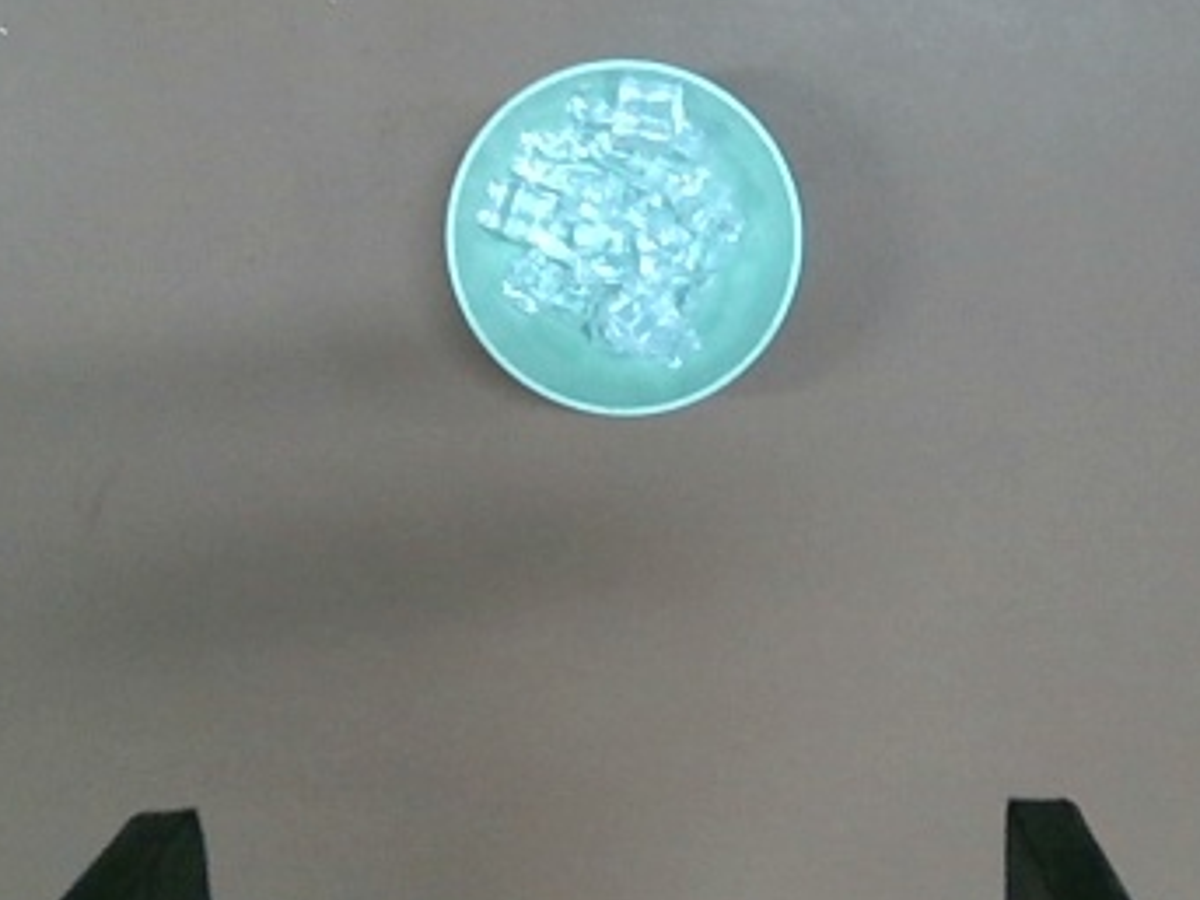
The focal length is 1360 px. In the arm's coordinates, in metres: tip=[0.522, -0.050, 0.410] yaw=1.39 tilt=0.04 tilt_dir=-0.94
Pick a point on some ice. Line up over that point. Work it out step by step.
Ice: at (606, 225)
Where the gripper would land: (685, 347)
Offset right in the image ≈ -0.030 m
Offset up in the image ≈ 0.048 m
Image right, in the arm's axes = (cos(yaw), sin(yaw)) = (cos(1.39), sin(1.39)) = (0.180, 0.984)
Image up, in the arm's axes = (-sin(yaw), cos(yaw)) = (-0.984, 0.180)
Move = offset right · image right + offset up · image up = -0.030 · (0.180, 0.984) + 0.048 · (-0.984, 0.180) = (-0.053, -0.021) m
New position = tip + move = (0.522, -0.050) + (-0.053, -0.021) = (0.469, -0.071) m
Distance to move = √((-0.053)² + (-0.021)²) = 0.057 m
Already lined up (within 0.02 m)? 0.057 ≥ 0.02, so no
